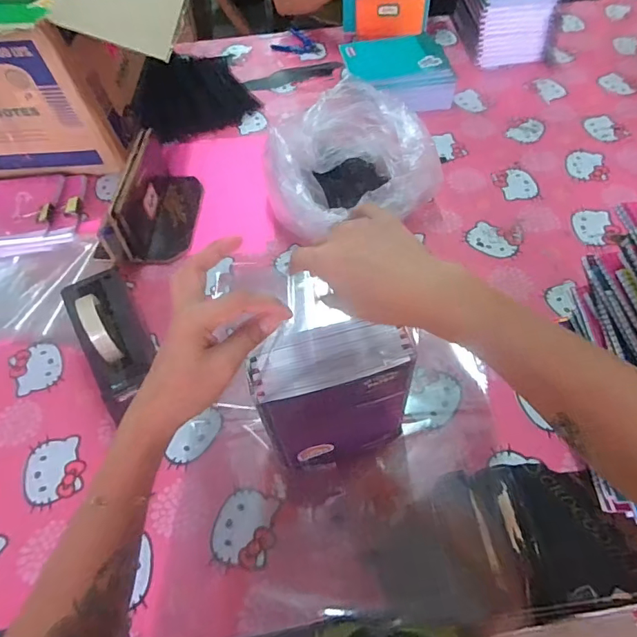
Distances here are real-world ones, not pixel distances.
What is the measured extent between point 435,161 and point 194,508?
23.73 inches

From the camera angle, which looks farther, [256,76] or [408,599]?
[256,76]

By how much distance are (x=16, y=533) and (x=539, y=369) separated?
62.6 cm

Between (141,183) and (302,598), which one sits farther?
(141,183)

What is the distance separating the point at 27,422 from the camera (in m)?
0.677

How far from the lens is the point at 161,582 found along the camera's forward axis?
568 millimetres

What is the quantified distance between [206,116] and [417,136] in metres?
0.499

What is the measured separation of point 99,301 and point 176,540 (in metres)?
0.318

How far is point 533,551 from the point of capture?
0.561m

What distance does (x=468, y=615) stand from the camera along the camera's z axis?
54.4 centimetres

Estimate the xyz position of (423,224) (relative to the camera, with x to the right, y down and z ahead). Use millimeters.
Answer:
(182, -165, 813)

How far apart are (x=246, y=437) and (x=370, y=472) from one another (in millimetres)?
163

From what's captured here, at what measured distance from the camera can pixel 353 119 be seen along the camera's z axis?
81.5 cm

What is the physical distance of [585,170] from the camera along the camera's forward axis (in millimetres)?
859

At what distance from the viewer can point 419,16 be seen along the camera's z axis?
3.531 ft

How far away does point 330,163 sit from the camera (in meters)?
0.827

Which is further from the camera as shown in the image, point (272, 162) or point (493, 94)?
point (493, 94)

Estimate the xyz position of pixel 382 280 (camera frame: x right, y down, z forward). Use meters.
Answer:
(0.046, -0.028, 0.341)

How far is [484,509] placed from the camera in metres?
0.583

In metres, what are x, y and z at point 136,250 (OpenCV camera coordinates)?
(-0.295, -0.113, 0.773)

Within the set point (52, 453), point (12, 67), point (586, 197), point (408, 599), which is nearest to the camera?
point (408, 599)

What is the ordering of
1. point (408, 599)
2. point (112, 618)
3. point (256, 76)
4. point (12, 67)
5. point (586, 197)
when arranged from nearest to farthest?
point (112, 618) < point (408, 599) < point (12, 67) < point (586, 197) < point (256, 76)

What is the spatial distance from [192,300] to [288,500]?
323 millimetres
